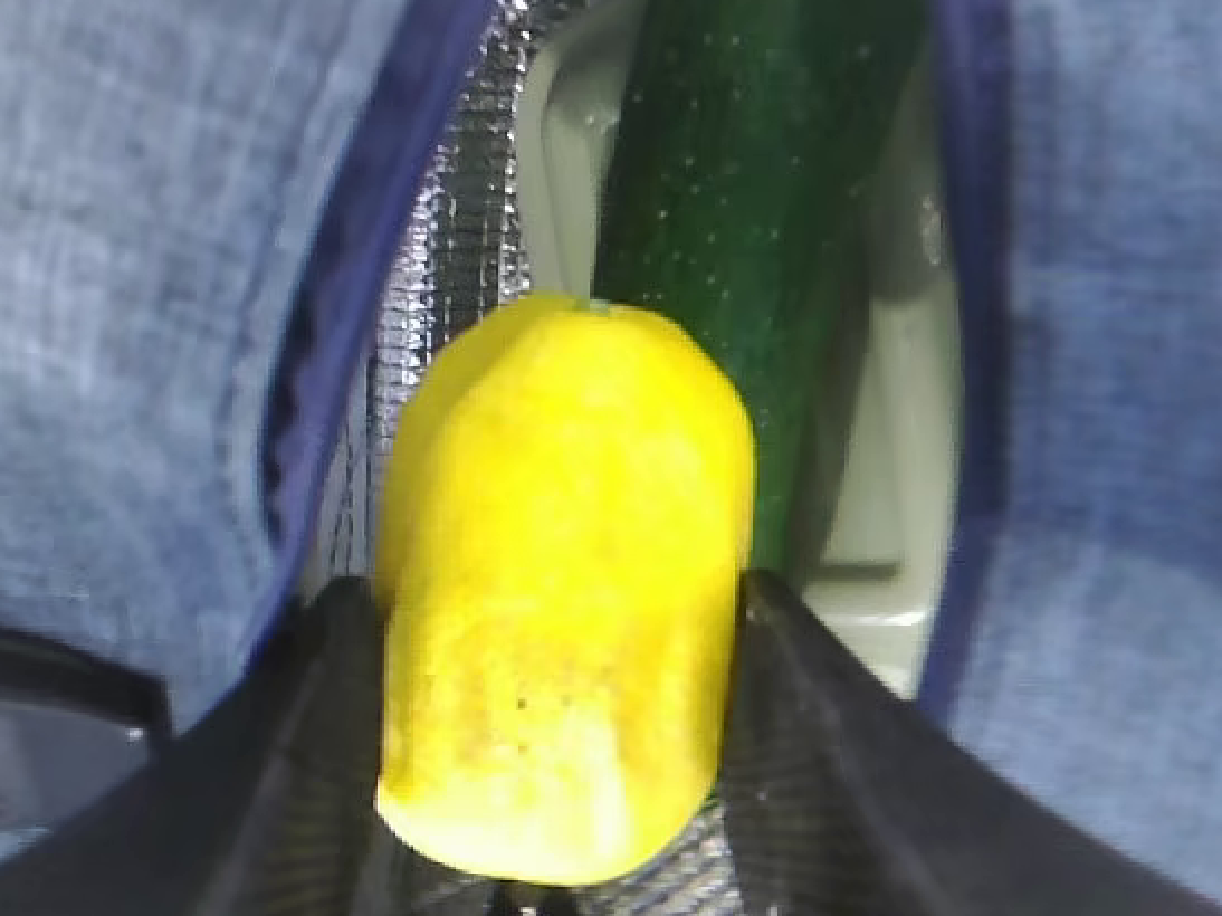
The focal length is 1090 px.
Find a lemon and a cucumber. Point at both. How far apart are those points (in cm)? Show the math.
Lemon: at (566, 517), depth ≈ 10.4 cm
Cucumber: at (769, 48), depth ≈ 13.8 cm
Gap across the image ≈ 6.2 cm
Depth gap = 13.8 - 10.4 = 3.4 cm
Total distance = √(gap across the image² + depth gap²) = √(6.2² + 3.4²) = 7.1 cm
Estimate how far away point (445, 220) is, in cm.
35.9
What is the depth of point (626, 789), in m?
0.11
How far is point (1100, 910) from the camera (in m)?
0.06
